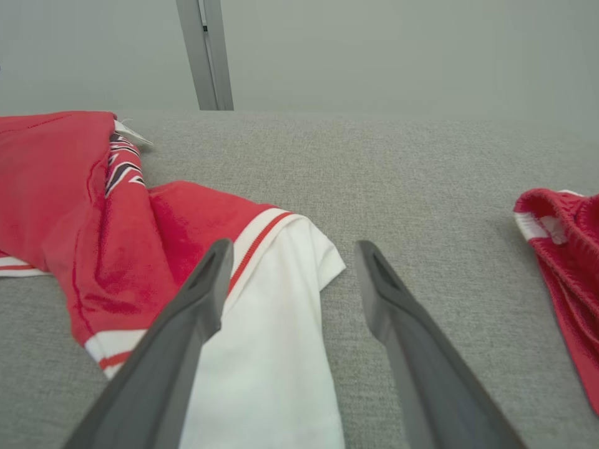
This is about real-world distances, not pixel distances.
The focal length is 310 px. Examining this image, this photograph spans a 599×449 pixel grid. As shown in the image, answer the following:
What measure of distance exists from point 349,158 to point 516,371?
182mm

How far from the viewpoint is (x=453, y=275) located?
0.579ft

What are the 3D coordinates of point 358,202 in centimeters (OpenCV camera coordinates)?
(4.1, -1.6, 22.0)

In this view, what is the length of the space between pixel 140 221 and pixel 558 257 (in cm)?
22.4

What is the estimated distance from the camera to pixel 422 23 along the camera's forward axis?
1.764 ft

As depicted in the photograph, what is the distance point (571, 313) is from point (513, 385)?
0.05 m

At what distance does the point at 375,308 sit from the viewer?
86 mm

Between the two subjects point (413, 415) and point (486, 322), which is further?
point (486, 322)

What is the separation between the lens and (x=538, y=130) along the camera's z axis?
1.111 ft

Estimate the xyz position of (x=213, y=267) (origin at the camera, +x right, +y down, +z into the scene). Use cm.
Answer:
(-2.5, 1.3, 9.0)

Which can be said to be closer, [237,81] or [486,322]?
[486,322]

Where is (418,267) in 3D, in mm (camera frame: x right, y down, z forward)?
(68, 24, 180)

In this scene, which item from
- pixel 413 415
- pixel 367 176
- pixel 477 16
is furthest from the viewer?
pixel 477 16

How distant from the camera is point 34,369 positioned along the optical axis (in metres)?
0.13

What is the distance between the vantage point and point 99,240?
14.6 centimetres

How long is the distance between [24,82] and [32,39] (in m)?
0.10

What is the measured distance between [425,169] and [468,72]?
1.510 feet

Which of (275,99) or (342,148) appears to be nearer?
(342,148)

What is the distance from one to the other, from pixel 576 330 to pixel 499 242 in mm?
61

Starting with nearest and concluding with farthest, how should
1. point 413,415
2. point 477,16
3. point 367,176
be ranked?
point 413,415, point 367,176, point 477,16

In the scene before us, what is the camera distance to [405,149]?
0.28m

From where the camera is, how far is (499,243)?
0.644ft

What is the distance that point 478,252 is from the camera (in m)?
0.19
